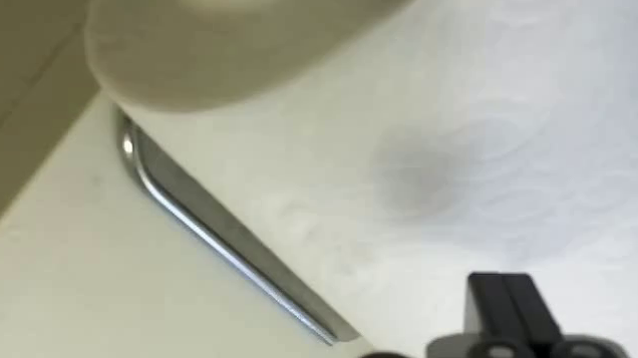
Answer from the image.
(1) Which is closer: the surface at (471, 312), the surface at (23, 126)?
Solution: surface at (471, 312)
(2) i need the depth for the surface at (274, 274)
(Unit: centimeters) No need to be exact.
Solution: 31
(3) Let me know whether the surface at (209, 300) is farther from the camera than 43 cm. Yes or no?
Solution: no
